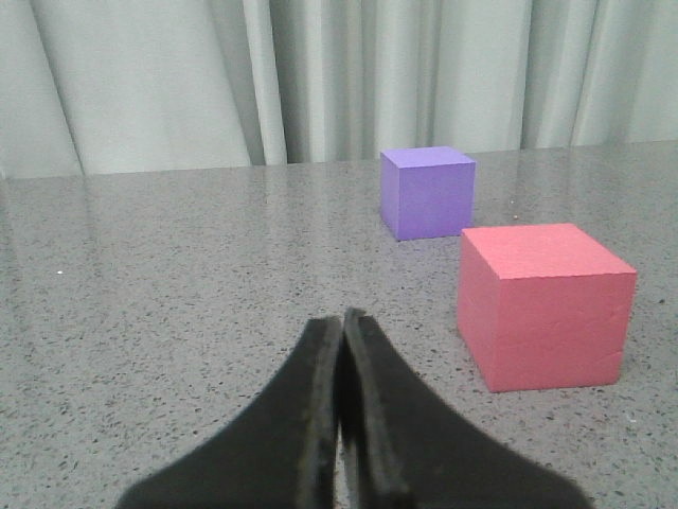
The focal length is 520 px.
the pink-red cube at [542, 305] breadth ... 0.08m.
required jaw opening for the purple cube at [426, 191] ... 0.08m.
camera-nearest of the pink-red cube at [542, 305] and the purple cube at [426, 191] ... The pink-red cube.
